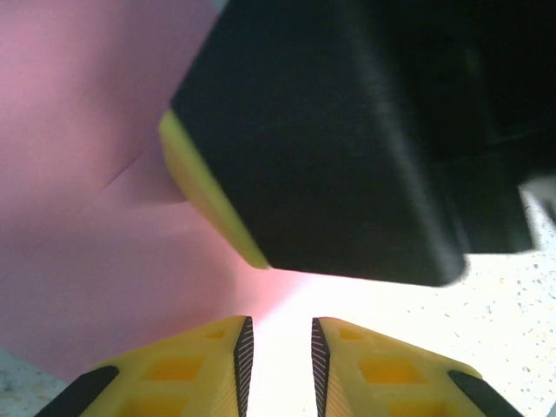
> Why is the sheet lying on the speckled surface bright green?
The sheet isn't green; it's pink.
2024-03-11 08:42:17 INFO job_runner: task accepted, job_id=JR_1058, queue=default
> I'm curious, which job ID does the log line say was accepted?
JR_1058
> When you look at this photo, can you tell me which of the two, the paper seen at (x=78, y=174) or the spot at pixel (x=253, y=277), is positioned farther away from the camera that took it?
the spot at pixel (x=253, y=277)
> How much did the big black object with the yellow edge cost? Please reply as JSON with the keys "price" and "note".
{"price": null, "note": "The photo doesn't show what it cost, so I can't tell."}
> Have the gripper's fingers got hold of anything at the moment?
No, nothing between them
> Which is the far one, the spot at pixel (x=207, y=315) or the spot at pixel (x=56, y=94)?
the spot at pixel (x=207, y=315)
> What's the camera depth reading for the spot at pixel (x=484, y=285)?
about 0.168 metres
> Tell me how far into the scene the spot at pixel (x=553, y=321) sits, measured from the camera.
about 0.204 metres
